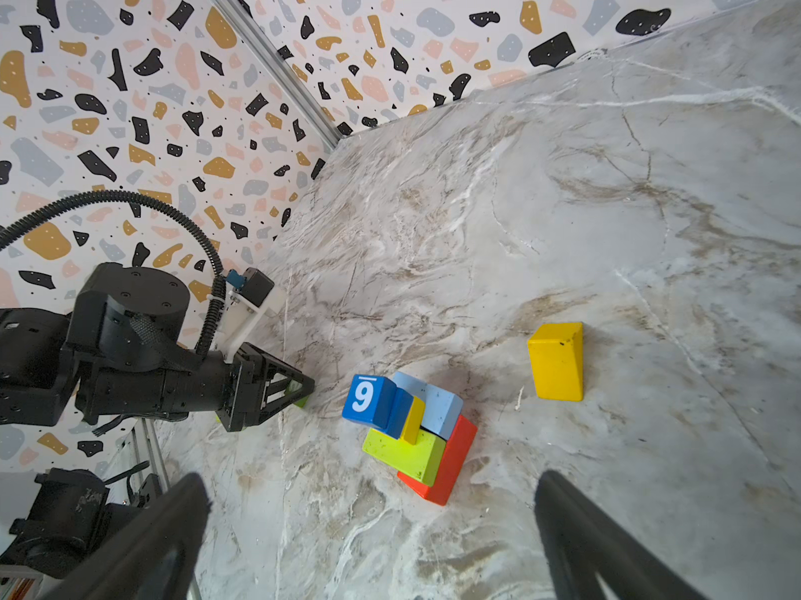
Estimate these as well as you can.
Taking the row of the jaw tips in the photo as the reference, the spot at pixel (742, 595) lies below it.
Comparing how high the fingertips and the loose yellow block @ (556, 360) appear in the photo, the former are lower.
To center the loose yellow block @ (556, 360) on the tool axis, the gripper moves 0.130 m to the right and 0.053 m down.
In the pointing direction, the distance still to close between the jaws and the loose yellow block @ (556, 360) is 0.126 m.
